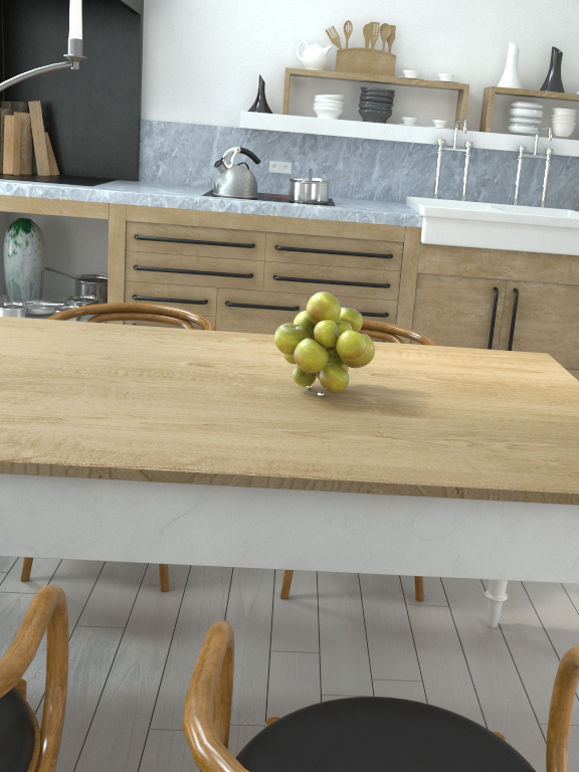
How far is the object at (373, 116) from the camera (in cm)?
536.1
